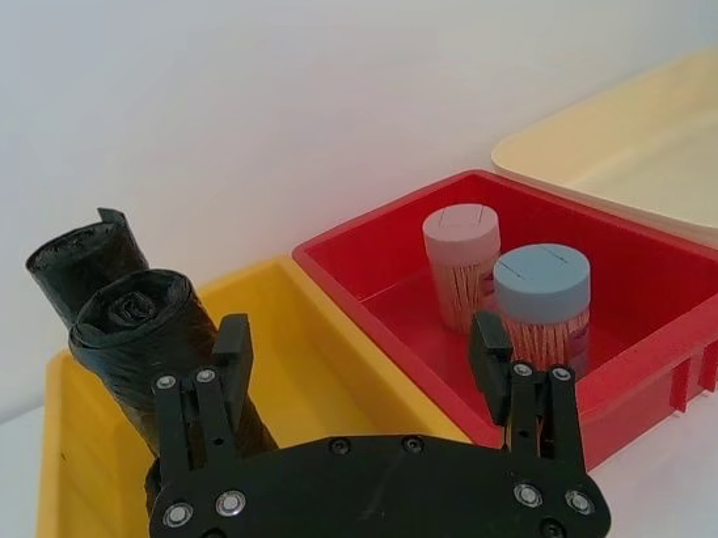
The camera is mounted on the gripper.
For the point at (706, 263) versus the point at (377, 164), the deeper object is the point at (377, 164).
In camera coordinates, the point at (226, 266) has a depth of 19.3 inches.
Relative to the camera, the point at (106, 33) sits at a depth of 14.8 inches.
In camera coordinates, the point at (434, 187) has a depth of 19.8 inches.
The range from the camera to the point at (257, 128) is 17.7 inches.
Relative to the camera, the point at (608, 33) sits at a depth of 22.0 inches.
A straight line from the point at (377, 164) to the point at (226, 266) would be 7.0 inches long.
